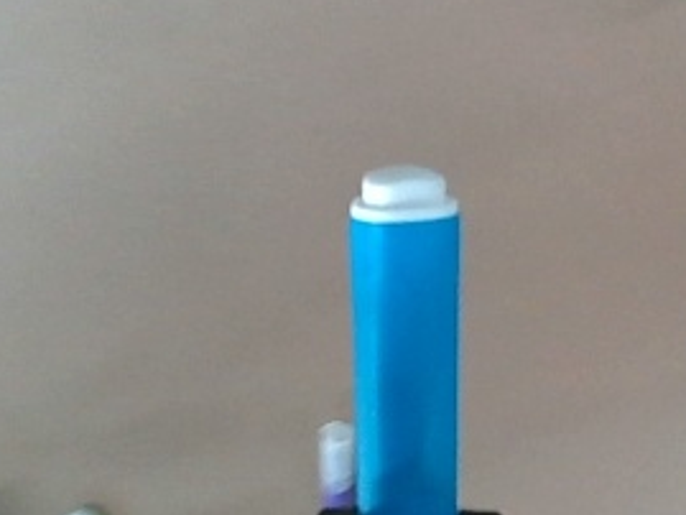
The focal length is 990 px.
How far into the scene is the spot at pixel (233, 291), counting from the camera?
17.8 inches
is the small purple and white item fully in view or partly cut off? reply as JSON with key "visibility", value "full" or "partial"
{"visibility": "partial"}
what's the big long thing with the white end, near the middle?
a blue marker or similar stick-shaped item
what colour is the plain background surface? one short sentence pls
The background surface is a dull brown.
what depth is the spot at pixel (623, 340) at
15.5 inches
